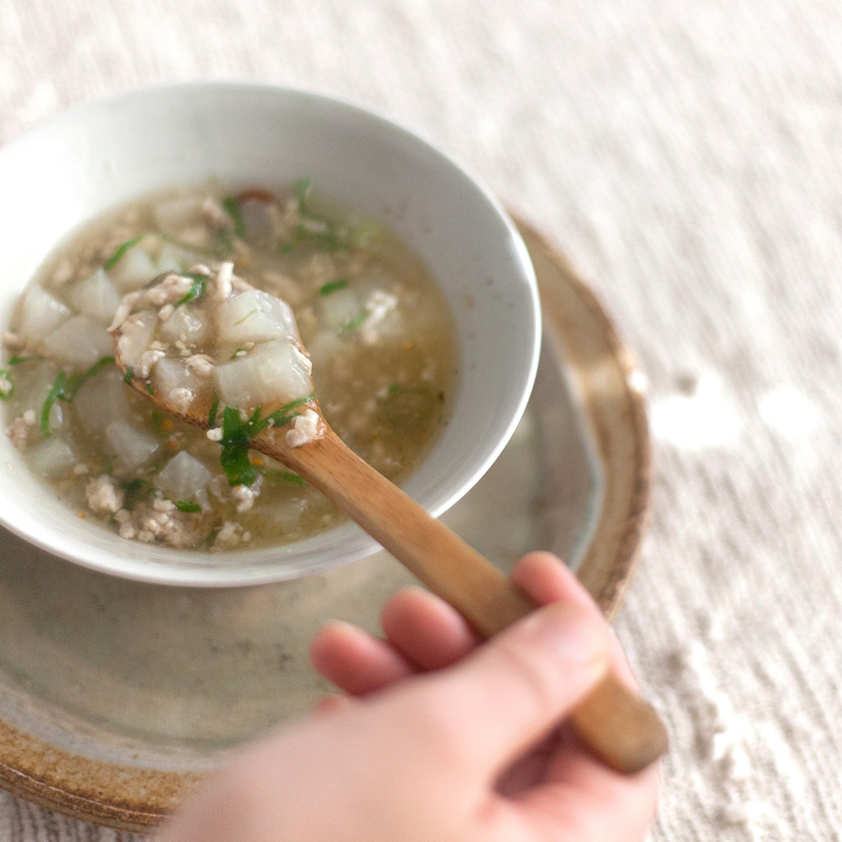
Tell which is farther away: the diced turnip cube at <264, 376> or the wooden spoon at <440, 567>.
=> The diced turnip cube
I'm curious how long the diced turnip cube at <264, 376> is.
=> 2.3 cm
